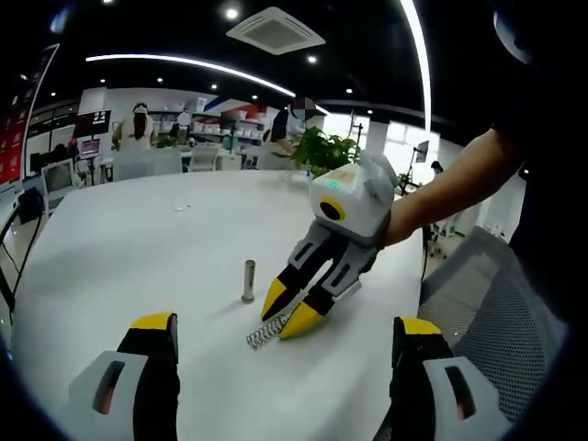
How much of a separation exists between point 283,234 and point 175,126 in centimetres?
426.2

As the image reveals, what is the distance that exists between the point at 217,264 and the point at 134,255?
0.508 ft

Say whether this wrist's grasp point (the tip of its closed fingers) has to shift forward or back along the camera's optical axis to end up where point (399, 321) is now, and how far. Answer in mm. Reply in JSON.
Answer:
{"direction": "back", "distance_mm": 21}

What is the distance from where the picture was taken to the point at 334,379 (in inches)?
5.58

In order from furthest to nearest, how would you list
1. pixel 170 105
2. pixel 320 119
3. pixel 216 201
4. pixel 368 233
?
1. pixel 320 119
2. pixel 170 105
3. pixel 216 201
4. pixel 368 233

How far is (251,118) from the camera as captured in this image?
5.035m

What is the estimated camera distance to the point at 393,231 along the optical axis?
19.6 centimetres

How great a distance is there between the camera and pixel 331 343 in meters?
0.186

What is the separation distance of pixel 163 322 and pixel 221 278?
7.49 inches

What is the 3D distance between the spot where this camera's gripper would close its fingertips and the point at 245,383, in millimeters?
90

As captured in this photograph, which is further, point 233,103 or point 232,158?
point 233,103

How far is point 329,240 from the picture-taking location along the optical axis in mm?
212

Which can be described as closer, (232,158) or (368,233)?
(368,233)

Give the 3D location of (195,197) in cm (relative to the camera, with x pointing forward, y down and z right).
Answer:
(58.6, -10.2, -31.6)

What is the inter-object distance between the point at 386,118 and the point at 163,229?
5.919 m

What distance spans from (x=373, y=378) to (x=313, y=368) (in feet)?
0.214

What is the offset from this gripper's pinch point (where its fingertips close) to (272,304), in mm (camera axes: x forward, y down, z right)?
(81, 23, -23)

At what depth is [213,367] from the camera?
0.444 feet

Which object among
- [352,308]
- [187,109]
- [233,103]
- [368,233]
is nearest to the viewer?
[368,233]

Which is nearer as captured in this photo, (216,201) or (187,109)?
(216,201)

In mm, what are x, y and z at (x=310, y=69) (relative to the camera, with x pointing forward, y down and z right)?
(3263, -3575, 440)

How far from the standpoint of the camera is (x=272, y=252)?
0.356 m

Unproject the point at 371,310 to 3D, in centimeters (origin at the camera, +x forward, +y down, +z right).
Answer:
(24.3, 11.6, 11.6)

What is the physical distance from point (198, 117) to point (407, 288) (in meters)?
5.635

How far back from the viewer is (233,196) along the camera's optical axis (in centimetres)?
66.6

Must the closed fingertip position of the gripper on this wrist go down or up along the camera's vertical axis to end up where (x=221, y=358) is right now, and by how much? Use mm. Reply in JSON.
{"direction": "down", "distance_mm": 65}

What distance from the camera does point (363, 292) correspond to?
0.916 ft
